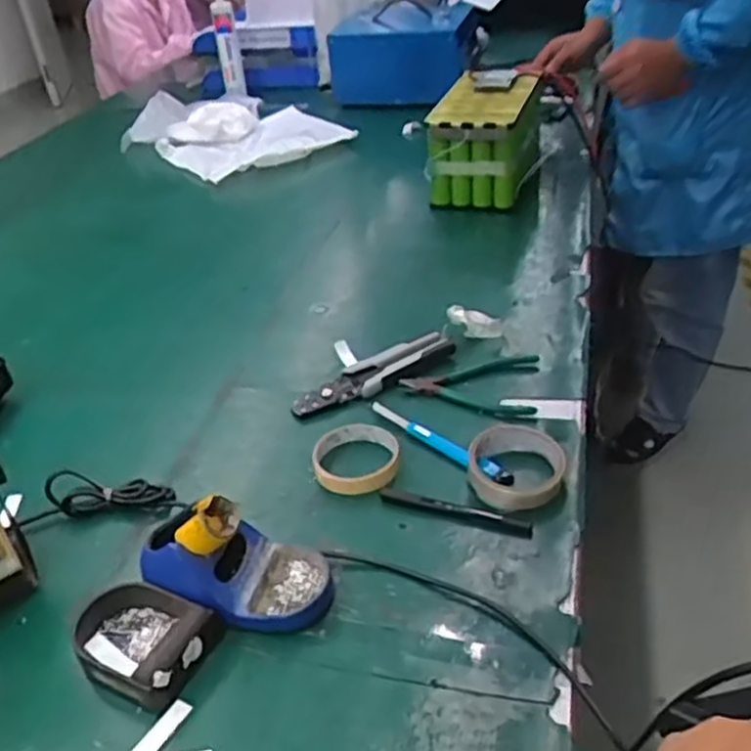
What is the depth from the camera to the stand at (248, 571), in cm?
59.8
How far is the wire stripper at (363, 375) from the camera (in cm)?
85.1
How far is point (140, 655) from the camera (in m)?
0.562
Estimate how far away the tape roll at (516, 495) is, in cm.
70.4
